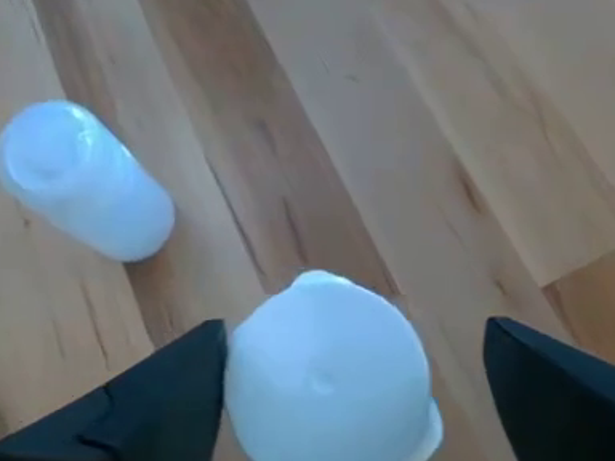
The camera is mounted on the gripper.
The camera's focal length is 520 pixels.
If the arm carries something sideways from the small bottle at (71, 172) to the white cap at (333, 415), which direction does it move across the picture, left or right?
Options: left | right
right
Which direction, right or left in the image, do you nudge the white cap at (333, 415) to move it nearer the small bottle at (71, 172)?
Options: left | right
left
